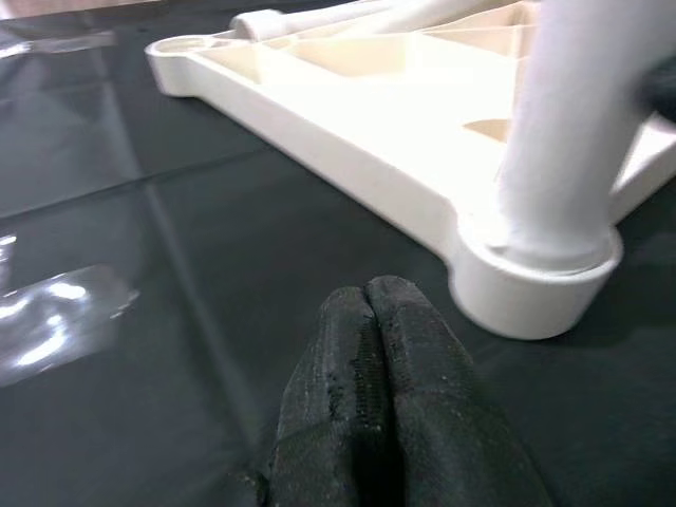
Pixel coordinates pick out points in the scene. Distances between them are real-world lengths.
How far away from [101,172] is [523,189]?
9.53 inches

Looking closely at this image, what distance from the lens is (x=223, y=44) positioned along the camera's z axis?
34.9cm

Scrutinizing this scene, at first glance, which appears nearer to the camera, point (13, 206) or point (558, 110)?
point (558, 110)

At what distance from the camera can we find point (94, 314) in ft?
0.57

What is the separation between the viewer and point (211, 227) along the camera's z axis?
0.22 meters

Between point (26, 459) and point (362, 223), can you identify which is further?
point (362, 223)

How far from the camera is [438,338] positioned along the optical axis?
0.07 metres

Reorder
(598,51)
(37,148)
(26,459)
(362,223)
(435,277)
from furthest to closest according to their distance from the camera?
(37,148), (362,223), (435,277), (26,459), (598,51)

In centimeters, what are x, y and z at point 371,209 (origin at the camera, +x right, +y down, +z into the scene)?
(1.4, -2.4, 22.6)

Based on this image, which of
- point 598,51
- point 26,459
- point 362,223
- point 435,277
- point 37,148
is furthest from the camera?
point 37,148

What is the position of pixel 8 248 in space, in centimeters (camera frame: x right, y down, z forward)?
(-16.1, -0.3, 20.7)

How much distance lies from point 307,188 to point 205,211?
5.8 cm

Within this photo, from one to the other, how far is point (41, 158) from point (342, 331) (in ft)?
0.95

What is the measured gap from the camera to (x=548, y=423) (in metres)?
0.14

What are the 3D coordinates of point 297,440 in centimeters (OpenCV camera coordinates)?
(-0.6, 2.6, 6.0)

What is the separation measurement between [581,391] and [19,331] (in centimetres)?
20.8

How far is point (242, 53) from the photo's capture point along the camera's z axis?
33.9 centimetres

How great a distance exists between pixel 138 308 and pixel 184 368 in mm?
39

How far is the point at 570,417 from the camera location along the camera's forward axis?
13.9cm

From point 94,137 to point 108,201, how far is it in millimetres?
90

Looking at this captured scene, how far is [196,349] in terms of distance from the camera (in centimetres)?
16.2

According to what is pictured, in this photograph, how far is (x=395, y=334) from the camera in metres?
0.07

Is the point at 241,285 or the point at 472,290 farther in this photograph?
the point at 241,285
